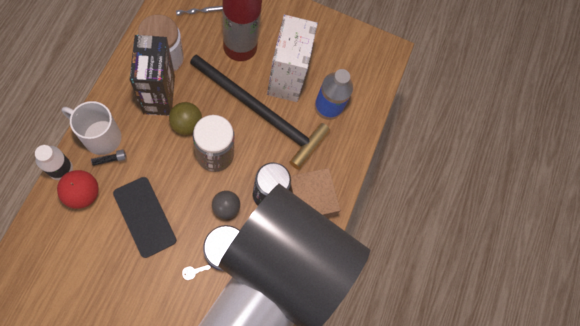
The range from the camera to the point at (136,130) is 107.7 centimetres.
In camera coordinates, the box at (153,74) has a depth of 94.4 centimetres.
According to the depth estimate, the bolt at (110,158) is 103.5 centimetres from the camera.
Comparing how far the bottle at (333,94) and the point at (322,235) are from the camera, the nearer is the point at (322,235).
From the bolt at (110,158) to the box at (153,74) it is 20.7 centimetres.
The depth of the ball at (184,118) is 103.0 centimetres.
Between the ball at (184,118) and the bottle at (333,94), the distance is 29.7 centimetres.
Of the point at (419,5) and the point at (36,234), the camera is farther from the point at (419,5).
